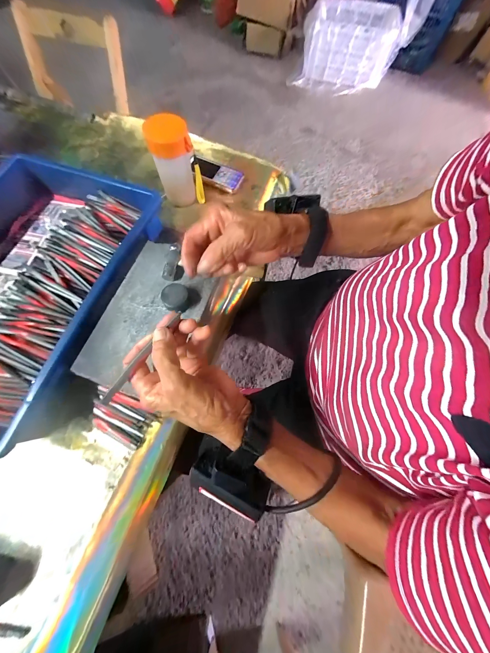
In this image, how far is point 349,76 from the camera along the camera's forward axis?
1.53 metres

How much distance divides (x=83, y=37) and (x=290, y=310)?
1137 millimetres

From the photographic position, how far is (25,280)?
337 mm

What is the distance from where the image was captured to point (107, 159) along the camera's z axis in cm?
52.6

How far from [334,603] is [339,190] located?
1.63m

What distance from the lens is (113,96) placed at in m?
0.94

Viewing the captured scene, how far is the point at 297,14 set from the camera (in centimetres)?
157.1

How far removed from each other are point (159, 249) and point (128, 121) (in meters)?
0.42

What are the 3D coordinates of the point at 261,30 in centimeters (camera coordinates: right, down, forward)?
(11.2, -206.7, 165.0)

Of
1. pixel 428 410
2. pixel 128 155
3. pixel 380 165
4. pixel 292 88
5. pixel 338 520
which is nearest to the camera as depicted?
pixel 428 410

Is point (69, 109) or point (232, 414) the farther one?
point (69, 109)

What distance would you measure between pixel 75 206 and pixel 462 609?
700 mm

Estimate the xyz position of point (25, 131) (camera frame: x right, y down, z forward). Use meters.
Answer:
(-0.511, -0.453, 0.549)

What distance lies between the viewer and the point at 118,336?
1.078ft

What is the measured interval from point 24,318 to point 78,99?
3.739 ft

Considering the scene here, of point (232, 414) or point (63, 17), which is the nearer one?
point (232, 414)

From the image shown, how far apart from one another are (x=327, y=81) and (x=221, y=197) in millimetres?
1821

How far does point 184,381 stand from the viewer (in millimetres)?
186

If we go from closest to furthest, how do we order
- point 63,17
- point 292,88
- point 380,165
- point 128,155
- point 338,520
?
point 338,520
point 128,155
point 63,17
point 380,165
point 292,88

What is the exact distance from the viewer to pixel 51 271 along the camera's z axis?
0.35 meters

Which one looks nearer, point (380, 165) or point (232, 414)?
point (232, 414)

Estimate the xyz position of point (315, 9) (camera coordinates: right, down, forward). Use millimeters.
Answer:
(443, -1998, 1486)

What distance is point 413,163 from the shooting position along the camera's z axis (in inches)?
52.31
